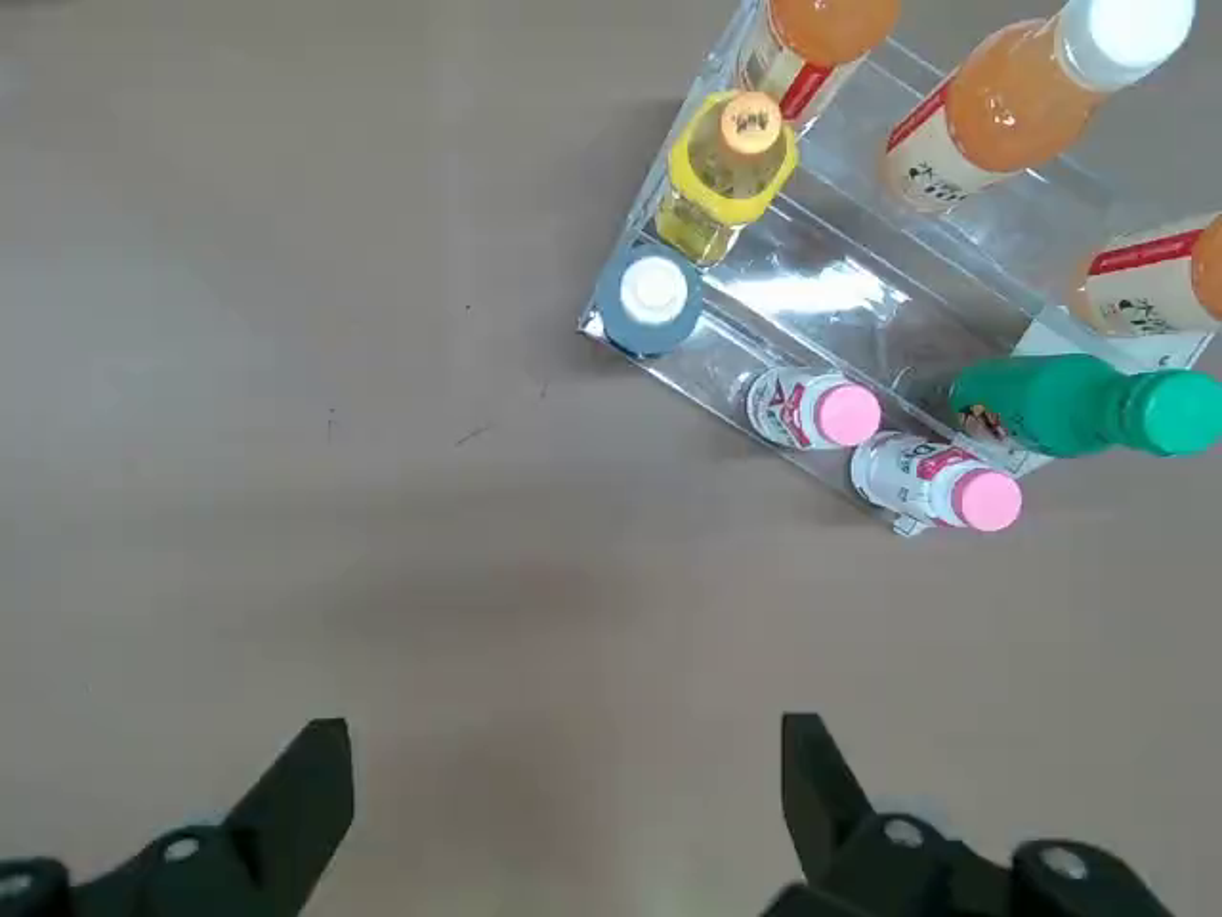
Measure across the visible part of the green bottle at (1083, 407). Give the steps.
Real size: about 6.2 cm
Edge pixels: (1083, 354), (1083, 455)
Apparent size = 455 - 354 = 101 px
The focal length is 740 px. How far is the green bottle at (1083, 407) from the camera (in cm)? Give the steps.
Distance from the camera = focal length * real size / apparent size = 740 * 6.2 / 101 = 45.4 cm
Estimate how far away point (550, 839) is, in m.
0.710
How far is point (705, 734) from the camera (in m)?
0.698
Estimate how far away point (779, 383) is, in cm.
56.6
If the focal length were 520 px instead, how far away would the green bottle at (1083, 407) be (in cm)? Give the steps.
Distance from the camera = focal length * real size / apparent size = 520 * 6.2 / 101 = 31.9 cm
